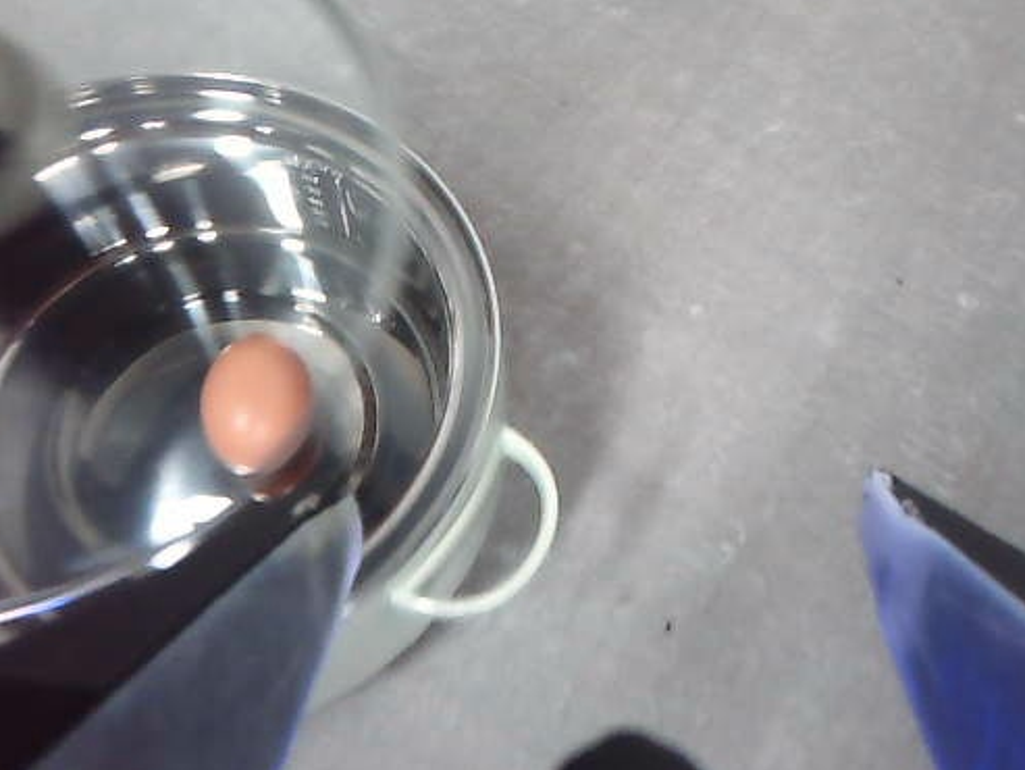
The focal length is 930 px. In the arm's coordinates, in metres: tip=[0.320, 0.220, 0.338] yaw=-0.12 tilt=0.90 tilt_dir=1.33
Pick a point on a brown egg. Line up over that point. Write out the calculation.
Brown egg: at (256, 398)
Where the gripper would land: (487, 735)
Error right in the image ≈ -0.105 m
Error up in the image ≈ 0.110 m
Image right, in the arm's axes = (cos(yaw), sin(yaw)) = (cos(-0.12), sin(-0.12)) = (0.993, -0.120)
Image up, in the arm's axes = (-sin(yaw), cos(yaw)) = (0.120, 0.993)
Move = error right * image right + error up * image up = -0.105 * (0.993, -0.120) + 0.110 * (0.120, 0.993) = (-0.091, 0.122) m
Goal = tip + move = (0.320, 0.220) + (-0.091, 0.122) = (0.229, 0.342) m
Distance to move = sqrt((-0.091)^2 + 0.122^2) = 0.152 m
Lined up before moving (within 0.02 m)? 0.152 >= 0.02, so no
